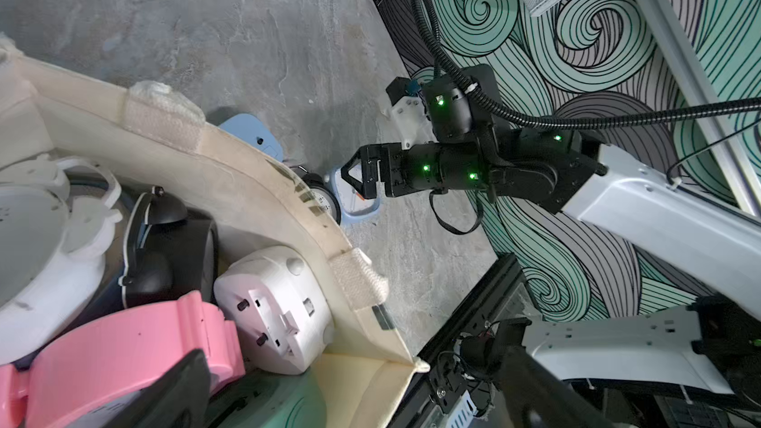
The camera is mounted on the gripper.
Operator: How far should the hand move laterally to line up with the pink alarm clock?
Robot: left by 5.4 in
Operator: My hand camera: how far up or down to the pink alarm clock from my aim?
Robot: down by 2.5 in
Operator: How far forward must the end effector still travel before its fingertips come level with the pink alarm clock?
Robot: 1.4 in
